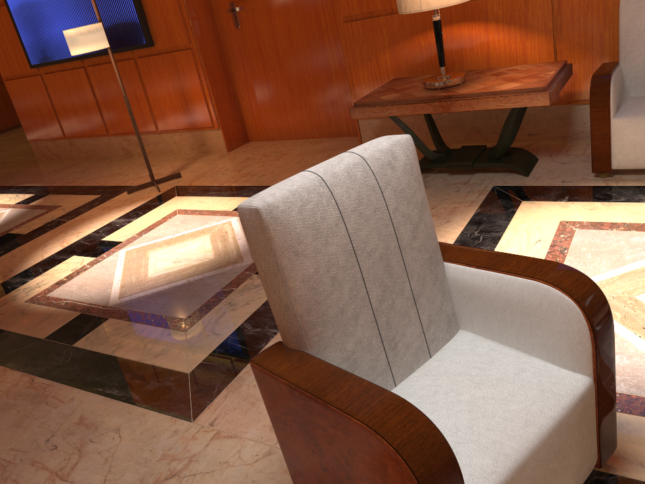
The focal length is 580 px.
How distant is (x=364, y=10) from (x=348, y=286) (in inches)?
137

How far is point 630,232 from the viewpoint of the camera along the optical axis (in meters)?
2.78

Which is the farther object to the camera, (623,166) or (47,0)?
(47,0)

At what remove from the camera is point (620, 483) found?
1.60m

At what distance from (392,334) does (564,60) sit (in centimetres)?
308

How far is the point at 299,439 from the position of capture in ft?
4.67

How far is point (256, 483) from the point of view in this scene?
1864 millimetres

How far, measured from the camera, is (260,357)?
1.46m

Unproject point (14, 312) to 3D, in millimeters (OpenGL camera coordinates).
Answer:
(-1785, -410, -3397)

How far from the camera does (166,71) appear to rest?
5653 mm

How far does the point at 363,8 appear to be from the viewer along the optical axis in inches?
172

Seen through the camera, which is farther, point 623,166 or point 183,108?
point 183,108

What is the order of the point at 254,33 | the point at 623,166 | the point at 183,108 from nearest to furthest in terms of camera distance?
1. the point at 623,166
2. the point at 254,33
3. the point at 183,108

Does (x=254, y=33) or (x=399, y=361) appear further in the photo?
(x=254, y=33)

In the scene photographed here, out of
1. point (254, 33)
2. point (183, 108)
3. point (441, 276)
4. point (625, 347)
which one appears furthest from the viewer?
point (183, 108)

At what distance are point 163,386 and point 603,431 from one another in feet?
5.44

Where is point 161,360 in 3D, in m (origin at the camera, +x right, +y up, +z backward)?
(-0.72, -0.53, -2.62)

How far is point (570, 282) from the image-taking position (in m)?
1.46

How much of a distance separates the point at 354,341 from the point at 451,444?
0.33 meters

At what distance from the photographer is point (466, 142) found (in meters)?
4.50

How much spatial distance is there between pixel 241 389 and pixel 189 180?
3178mm

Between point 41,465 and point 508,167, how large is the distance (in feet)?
9.75

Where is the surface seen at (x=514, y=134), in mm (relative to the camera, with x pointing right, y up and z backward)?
(1272, 714, -3830)
